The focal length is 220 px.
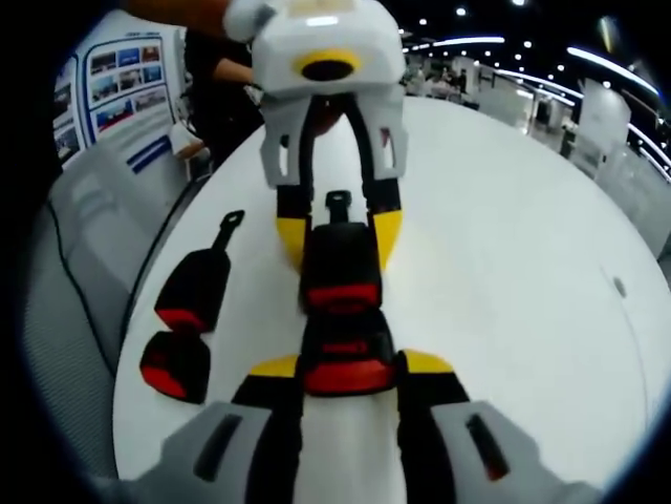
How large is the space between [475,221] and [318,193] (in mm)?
189

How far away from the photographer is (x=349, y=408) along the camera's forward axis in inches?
4.12

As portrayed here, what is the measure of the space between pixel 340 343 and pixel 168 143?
2048 mm

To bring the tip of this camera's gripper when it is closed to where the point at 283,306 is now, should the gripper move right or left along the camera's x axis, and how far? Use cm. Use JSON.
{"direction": "left", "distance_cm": 4.8}

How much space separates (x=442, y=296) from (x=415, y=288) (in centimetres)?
2.2

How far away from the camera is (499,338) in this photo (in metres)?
0.12

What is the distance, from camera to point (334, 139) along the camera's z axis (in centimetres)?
43.2

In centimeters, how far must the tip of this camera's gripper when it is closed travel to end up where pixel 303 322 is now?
4.1

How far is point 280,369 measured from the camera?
0.09m

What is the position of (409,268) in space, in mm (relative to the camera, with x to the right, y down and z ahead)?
(54, 10, 173)

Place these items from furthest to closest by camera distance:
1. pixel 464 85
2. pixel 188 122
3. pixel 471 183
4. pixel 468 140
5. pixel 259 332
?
pixel 464 85
pixel 188 122
pixel 468 140
pixel 471 183
pixel 259 332

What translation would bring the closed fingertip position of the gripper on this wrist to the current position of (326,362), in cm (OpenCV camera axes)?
(-1.2, -0.9, -2.5)

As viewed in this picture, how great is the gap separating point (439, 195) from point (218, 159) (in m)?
1.08

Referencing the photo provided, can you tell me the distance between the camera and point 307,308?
0.13 metres

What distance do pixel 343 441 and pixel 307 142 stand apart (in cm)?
18.2

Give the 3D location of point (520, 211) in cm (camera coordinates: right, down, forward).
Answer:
(24.1, -6.1, 22.3)

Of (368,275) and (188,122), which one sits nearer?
(368,275)

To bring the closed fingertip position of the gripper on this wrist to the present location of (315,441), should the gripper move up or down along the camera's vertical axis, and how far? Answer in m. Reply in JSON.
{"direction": "down", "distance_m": 0.042}

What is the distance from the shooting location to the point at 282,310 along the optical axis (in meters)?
0.15

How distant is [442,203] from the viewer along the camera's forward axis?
23.7cm

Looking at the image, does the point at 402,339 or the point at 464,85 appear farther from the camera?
the point at 464,85

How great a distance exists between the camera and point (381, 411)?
0.10 meters

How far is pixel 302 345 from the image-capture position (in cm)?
11.4

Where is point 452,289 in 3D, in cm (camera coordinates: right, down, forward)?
(8.5, 2.6, 15.6)

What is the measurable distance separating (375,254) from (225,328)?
12.4 centimetres

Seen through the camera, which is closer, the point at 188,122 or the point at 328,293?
the point at 328,293

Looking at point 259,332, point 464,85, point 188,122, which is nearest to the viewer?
point 259,332
